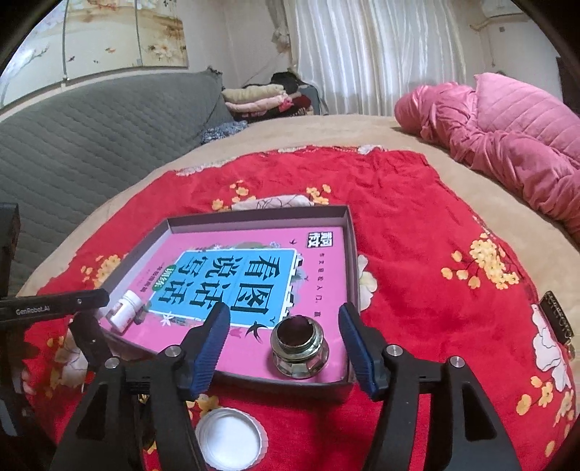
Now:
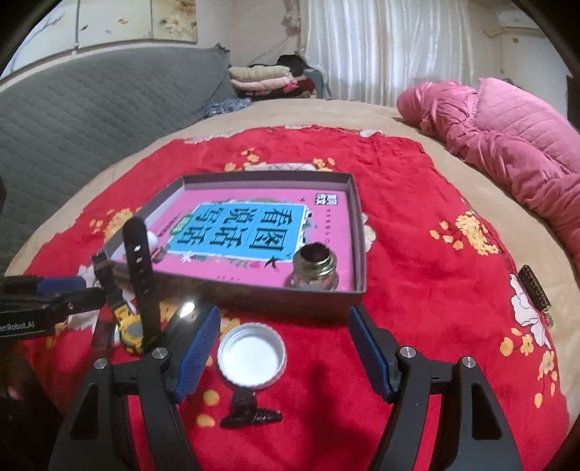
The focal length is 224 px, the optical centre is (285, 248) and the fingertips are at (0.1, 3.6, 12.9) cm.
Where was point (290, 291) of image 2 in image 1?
[264, 383]
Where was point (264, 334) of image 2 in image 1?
[243, 417]
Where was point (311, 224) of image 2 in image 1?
[301, 276]
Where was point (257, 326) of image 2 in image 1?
[234, 411]
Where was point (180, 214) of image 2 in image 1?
[164, 264]
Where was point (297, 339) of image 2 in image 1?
[280, 422]
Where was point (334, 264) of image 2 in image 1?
[320, 342]
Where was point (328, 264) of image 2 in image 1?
[312, 344]
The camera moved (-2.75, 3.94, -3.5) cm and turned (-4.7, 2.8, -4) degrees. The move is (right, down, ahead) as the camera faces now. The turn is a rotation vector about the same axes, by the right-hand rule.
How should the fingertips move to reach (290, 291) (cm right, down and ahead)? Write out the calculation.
In image 1: (264, 383)
Lens distortion: too large to triangulate
Depth by eye ~ 15.9 cm
Right of the camera = (x - centre x) * depth / focal length = (290 - 285) * 15.9 / 224 = 0.4 cm
Down from the camera = (y - centre y) * depth / focal length = (291 - 248) * 15.9 / 224 = 3.1 cm
Offset = (right, down, depth) - fingertips = (0.4, 3.1, 15.9) - (0.1, 3.6, 12.9) = (0.3, -0.5, 3.0) cm
Is that point where the fingertips would close? no
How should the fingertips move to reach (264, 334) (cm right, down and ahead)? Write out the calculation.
In image 1: (243, 417)
Lens distortion: too large to triangulate
Depth by eye ~ 16.3 cm
Right of the camera ~ -1.7 cm
Down from the camera ~ 6.6 cm
Offset = (right, down, depth) - fingertips = (-1.7, 6.6, 16.3) - (0.1, 3.6, 12.9) = (-1.8, 3.0, 3.4) cm
Is that point where the fingertips would close? no
